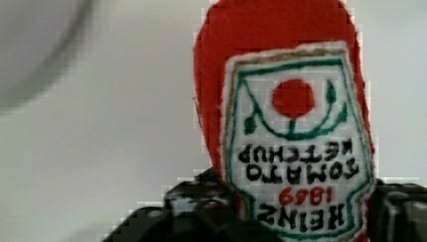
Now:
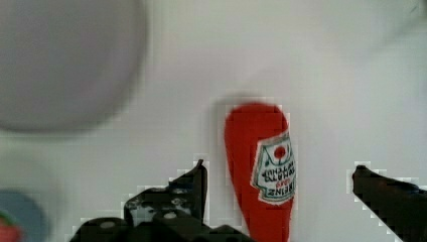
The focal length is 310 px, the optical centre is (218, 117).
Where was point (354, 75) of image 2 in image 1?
out of view
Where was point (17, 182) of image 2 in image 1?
out of view
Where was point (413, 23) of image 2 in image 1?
out of view
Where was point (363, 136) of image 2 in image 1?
out of view
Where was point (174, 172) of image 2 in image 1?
hidden
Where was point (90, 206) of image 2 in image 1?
out of view
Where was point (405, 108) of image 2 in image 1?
out of view
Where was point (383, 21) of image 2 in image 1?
out of view
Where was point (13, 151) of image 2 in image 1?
out of view
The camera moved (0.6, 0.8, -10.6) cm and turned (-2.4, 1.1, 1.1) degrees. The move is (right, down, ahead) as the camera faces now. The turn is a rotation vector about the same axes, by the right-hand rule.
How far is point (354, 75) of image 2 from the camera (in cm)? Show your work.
In image 1: out of view, so can't triangulate
Depth by eye ~ 32.5 cm
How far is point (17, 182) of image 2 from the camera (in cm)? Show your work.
In image 1: out of view, so can't triangulate
Depth by eye ~ 32.2 cm
